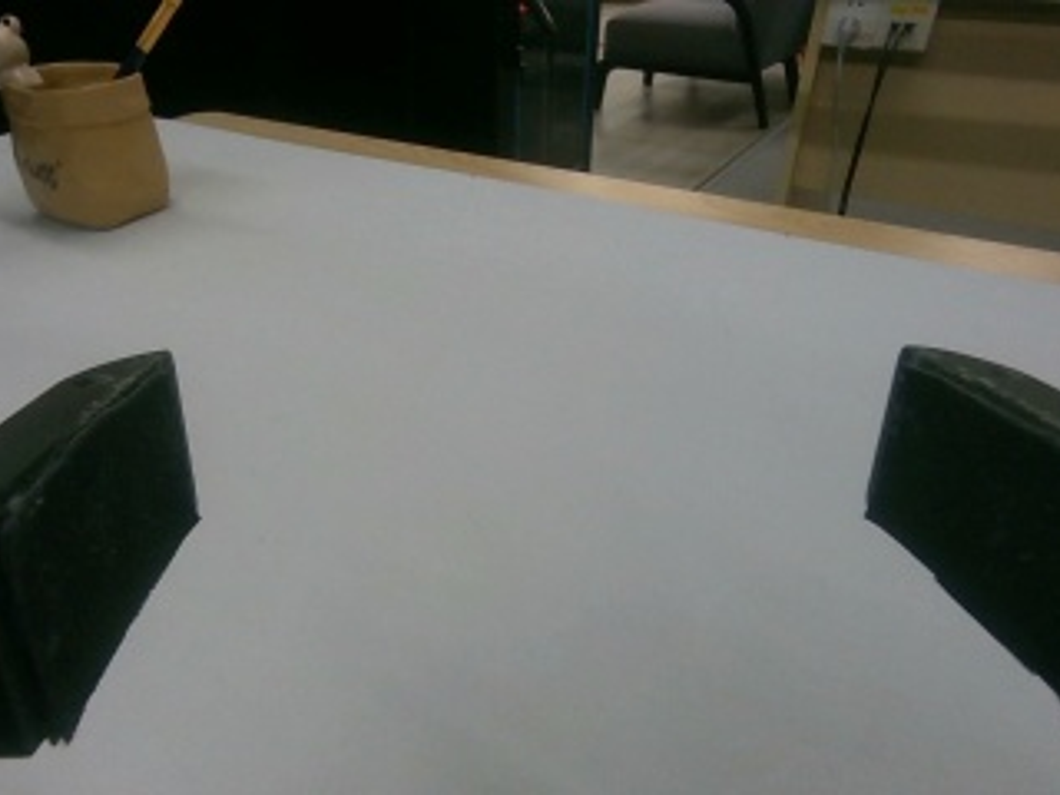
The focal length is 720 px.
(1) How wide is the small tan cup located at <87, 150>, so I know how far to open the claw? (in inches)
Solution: 3.1 in
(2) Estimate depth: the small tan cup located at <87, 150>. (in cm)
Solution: 39.0 cm
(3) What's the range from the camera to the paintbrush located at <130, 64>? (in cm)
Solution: 39.9 cm
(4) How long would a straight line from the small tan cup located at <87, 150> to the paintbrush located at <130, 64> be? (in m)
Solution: 0.056 m
